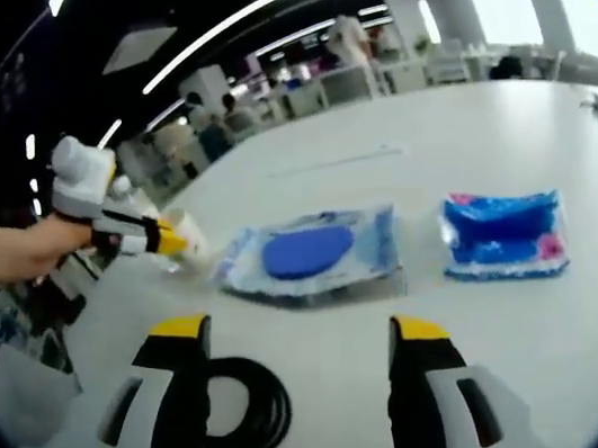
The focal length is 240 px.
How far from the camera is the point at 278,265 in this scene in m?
0.251

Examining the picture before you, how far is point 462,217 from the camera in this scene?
0.175m

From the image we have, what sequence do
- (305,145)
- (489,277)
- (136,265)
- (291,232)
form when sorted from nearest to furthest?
(489,277)
(291,232)
(136,265)
(305,145)

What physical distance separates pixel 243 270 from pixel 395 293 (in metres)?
0.171

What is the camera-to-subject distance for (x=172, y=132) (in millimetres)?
4081

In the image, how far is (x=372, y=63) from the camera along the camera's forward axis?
2.093 metres

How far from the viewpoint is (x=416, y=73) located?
7.274 feet

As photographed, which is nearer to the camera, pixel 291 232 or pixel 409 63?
pixel 291 232

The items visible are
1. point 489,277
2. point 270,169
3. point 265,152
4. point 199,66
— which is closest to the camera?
point 489,277

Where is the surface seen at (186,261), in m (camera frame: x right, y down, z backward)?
(-0.157, 0.054, -0.306)

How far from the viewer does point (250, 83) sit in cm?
303.8

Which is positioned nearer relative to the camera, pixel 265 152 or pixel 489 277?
pixel 489 277

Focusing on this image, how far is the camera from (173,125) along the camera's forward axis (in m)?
4.028

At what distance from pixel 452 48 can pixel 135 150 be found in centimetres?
586.5

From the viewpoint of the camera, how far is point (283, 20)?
350.0cm

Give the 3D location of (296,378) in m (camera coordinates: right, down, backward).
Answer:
(-0.001, 0.119, -0.156)

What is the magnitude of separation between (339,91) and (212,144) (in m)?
2.435

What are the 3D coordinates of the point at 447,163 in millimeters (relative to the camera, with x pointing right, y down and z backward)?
(224, -88, -302)

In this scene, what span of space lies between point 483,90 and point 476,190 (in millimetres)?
647

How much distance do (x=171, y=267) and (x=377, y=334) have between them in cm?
33.5

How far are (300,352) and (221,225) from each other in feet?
1.010

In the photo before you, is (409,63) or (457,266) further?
(409,63)

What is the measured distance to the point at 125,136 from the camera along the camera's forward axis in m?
3.982
